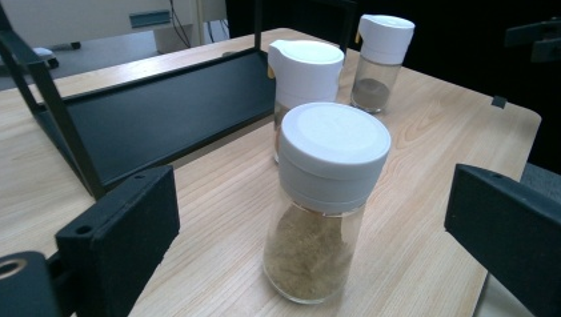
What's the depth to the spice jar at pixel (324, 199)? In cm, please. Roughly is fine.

The camera is separated from the spice jar at pixel (324, 199) by 16 cm.

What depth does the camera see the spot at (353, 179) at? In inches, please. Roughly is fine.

In this image, the depth of the spot at (353, 179) is roughly 6 in.

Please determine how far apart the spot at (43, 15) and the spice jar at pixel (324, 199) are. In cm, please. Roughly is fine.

The vector from the spot at (43, 15) to the spice jar at pixel (324, 199) has a length of 173 cm.

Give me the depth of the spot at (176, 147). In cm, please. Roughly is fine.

The camera sees the spot at (176, 147) at a depth of 37 cm.

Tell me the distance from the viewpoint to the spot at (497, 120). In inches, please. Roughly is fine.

From the viewpoint of this photo, the spot at (497, 120) is 20 in away.

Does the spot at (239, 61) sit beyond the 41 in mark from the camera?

No

